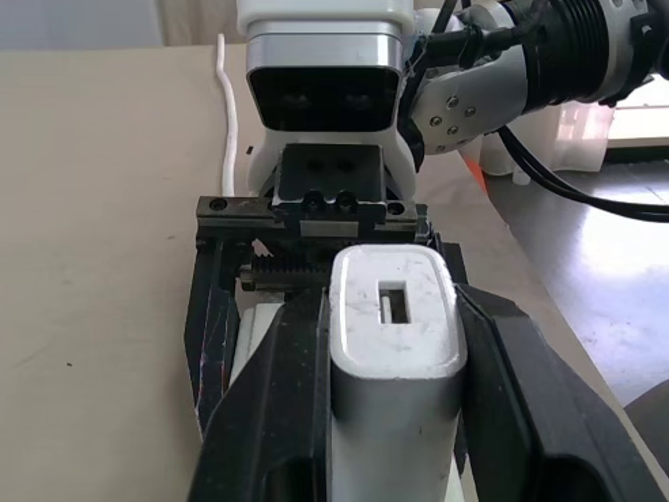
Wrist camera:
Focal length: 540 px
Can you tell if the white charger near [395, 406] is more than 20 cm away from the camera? No
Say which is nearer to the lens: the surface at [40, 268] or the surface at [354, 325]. The surface at [354, 325]
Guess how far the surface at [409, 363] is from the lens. About 8.2 cm
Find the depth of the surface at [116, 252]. About 26.0 cm
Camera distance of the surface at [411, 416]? About 8.5 cm
